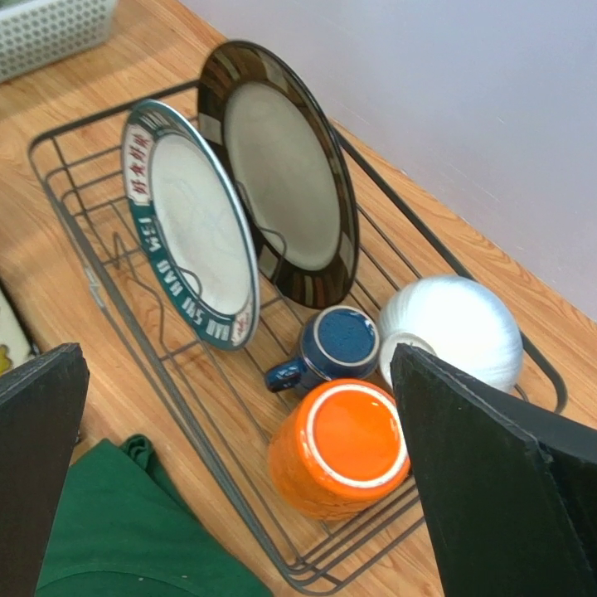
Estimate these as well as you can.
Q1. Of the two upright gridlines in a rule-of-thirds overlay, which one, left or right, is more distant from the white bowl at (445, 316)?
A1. left

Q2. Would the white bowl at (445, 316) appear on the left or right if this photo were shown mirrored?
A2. left

